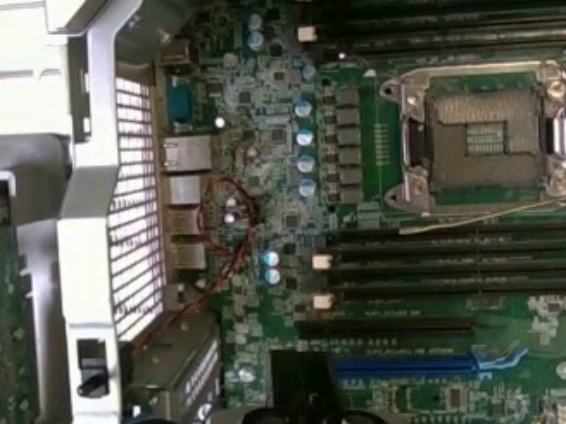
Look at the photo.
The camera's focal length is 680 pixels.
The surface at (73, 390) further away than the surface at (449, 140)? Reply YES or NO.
NO.
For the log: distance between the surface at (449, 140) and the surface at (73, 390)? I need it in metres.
0.220 m.
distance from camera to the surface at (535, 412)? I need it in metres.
0.359 m.
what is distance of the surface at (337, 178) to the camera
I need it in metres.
0.355 m.
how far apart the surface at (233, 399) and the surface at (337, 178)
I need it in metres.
0.132 m.
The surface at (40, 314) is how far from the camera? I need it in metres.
0.390 m.
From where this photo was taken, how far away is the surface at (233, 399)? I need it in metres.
0.374 m.
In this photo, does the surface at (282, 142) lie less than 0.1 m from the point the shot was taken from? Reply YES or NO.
NO.
